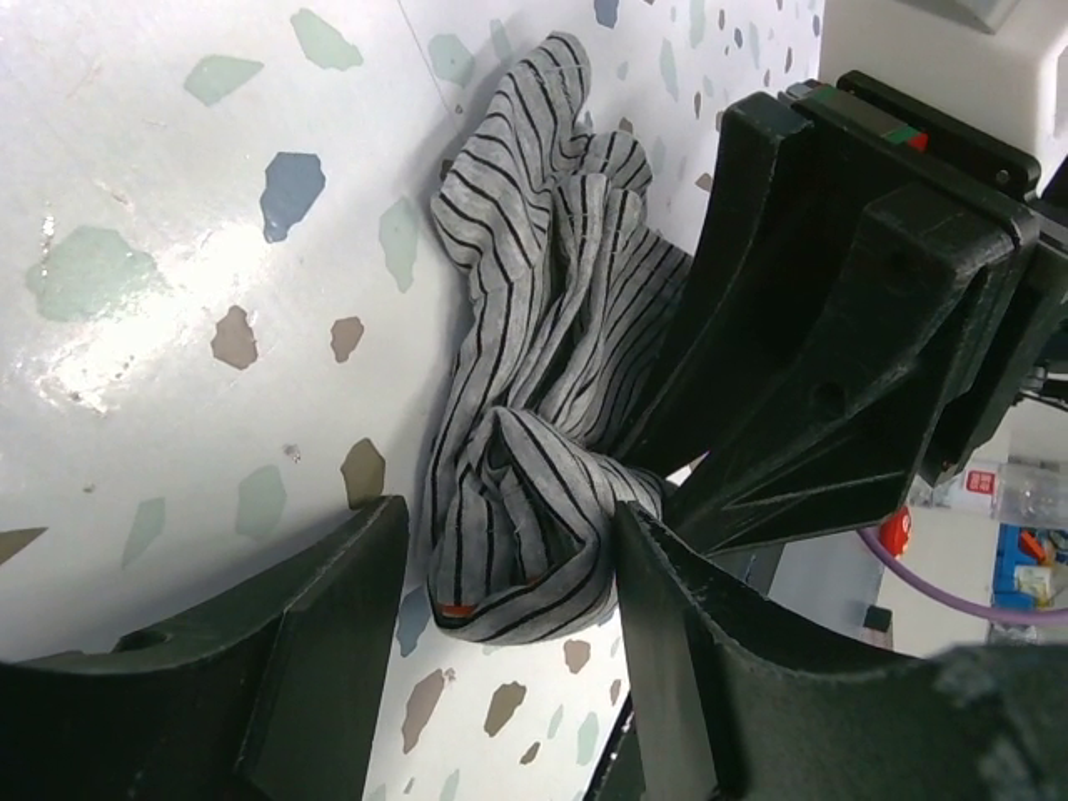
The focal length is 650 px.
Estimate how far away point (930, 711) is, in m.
0.036
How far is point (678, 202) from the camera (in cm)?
25.6
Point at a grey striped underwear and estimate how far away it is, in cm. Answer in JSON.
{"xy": [539, 204], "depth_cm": 16.9}
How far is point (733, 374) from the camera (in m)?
0.186
